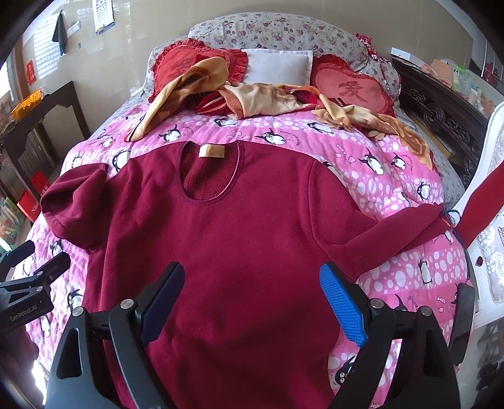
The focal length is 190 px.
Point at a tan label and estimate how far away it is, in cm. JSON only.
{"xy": [207, 151], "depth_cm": 26.7}
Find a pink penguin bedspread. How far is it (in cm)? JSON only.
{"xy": [386, 179], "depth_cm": 28.5}
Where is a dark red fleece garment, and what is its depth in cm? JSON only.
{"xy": [249, 335], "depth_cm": 16.8}
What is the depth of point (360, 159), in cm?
30.2
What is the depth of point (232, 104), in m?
0.34
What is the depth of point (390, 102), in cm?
62.0
